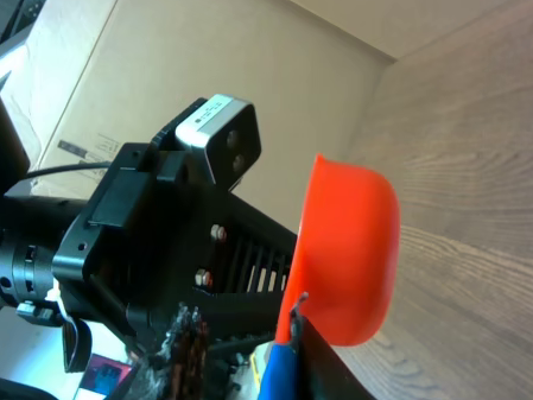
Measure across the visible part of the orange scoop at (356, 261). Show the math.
Real span ≈ 2.9 cm
Edges: (295, 248), (395, 270)
Span in the image = √((395 − 295)² + (270 − 248)²) = 102 px
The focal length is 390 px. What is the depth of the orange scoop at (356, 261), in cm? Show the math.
Depth = focal length × real span ÷ span in the image = 390 × 2.9 ÷ 102 = 11.1 cm
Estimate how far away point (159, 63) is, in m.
0.92
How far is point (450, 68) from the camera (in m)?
0.66
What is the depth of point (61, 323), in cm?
17.0
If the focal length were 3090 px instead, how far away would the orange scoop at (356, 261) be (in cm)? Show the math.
Depth = focal length × real span ÷ span in the image = 3090 × 2.9 ÷ 102 = 87.9 cm
